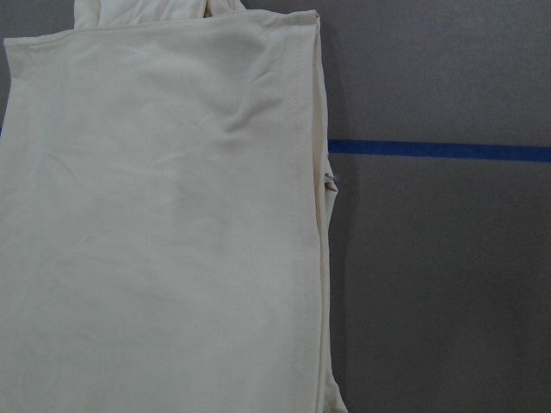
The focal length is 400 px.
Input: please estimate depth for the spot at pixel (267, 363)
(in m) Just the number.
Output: 0.273
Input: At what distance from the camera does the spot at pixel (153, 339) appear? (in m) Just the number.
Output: 0.296
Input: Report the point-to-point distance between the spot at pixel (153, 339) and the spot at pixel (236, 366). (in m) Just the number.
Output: 0.067
